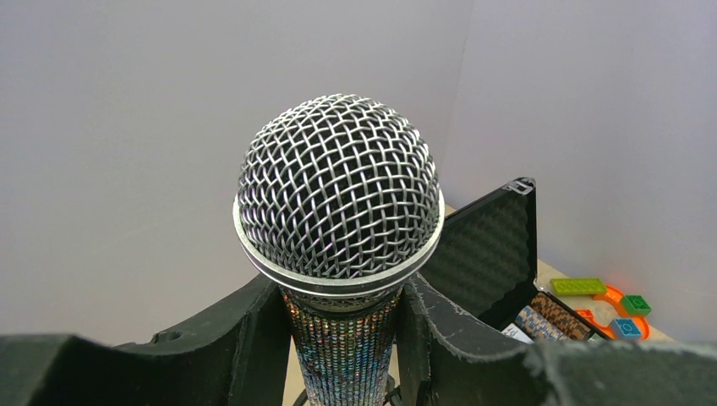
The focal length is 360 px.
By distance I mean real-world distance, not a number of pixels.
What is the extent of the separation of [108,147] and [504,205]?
52.7 centimetres

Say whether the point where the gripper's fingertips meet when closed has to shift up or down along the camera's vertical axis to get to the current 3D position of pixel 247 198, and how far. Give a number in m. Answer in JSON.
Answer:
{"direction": "up", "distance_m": 0.026}

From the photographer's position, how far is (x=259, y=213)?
8.4 cm

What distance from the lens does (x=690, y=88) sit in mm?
505

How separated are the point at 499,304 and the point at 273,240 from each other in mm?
615

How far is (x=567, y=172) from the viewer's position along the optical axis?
0.679 meters

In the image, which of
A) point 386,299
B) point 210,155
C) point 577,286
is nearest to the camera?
point 386,299

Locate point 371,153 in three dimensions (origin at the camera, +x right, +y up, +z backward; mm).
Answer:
(2, 12, -82)

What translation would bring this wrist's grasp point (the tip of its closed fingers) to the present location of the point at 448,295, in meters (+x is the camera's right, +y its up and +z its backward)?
(0.134, -0.109, -0.394)

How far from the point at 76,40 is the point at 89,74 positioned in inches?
1.19

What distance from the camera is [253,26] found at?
42.1 cm

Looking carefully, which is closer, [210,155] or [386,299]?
[386,299]

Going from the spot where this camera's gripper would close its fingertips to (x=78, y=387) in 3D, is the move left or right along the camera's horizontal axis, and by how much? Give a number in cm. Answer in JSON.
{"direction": "left", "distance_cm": 2.3}

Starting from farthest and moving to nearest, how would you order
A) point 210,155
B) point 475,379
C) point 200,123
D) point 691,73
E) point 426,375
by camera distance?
point 691,73
point 210,155
point 200,123
point 426,375
point 475,379

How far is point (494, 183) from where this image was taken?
812mm

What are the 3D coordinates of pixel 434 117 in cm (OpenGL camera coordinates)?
(14.9, 18.7, -77.3)

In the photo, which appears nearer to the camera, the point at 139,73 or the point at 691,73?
the point at 139,73

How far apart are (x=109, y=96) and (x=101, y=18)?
7.1cm

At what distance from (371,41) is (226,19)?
0.231 meters

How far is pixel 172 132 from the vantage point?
1.368ft

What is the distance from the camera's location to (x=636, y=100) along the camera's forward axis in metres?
0.556

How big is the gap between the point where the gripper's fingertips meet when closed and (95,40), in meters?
0.351

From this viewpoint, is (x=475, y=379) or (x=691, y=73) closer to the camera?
(x=475, y=379)

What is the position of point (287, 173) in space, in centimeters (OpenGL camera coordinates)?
(-1.7, 0.7, -8.1)

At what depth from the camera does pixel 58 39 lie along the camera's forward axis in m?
0.316

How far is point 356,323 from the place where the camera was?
0.106 meters

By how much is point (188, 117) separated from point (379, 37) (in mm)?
311
